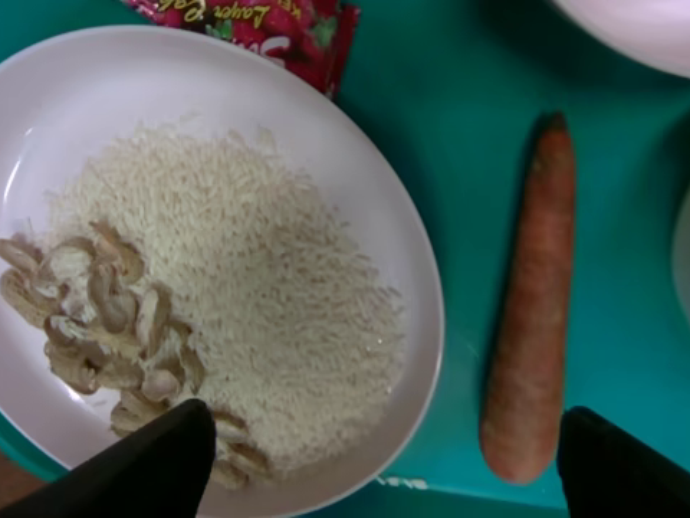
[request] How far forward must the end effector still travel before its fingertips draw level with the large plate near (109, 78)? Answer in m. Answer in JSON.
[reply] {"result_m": 0.088}
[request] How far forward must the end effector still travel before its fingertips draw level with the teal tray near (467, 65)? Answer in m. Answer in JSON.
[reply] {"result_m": 0.088}
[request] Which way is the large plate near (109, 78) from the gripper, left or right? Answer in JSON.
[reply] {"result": "left"}
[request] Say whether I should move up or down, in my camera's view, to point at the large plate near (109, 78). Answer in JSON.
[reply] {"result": "up"}
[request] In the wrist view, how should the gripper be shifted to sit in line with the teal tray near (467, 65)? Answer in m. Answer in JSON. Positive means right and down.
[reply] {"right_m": 0.026, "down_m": -0.063}
